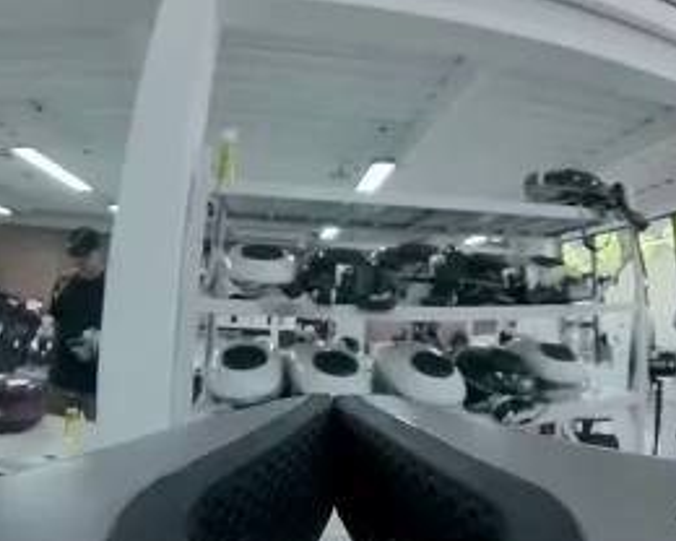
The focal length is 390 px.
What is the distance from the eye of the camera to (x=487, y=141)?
10.860 ft

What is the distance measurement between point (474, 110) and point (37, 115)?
143.80 inches

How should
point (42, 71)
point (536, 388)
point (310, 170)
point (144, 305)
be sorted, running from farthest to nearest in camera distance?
point (310, 170) > point (42, 71) > point (536, 388) > point (144, 305)

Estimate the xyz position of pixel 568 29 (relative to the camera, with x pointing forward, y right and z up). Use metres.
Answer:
(1.574, 1.172, 1.154)

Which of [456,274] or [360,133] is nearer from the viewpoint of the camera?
[456,274]

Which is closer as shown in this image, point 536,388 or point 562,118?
point 536,388

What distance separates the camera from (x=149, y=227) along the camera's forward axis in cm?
122.9

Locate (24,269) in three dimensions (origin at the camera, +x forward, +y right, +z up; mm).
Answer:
(5765, -5420, -161)

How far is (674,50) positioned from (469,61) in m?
1.32

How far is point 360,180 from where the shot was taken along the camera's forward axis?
3.72 metres

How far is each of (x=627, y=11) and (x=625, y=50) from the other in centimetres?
23.0

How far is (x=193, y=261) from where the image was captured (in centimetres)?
132.7

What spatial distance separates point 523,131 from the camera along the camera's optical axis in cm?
310.7

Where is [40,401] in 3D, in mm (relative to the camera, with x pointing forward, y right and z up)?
(1556, -1360, -660)

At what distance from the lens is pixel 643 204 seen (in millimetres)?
4862

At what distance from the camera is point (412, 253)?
156.4 cm

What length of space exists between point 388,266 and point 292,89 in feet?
5.26

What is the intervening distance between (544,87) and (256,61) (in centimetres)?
201.8

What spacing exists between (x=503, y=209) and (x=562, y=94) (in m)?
1.68

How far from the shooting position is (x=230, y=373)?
1383 mm

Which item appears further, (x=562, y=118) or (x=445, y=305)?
(x=562, y=118)

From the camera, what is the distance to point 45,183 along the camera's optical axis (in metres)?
4.55

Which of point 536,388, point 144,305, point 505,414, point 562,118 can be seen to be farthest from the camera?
point 562,118
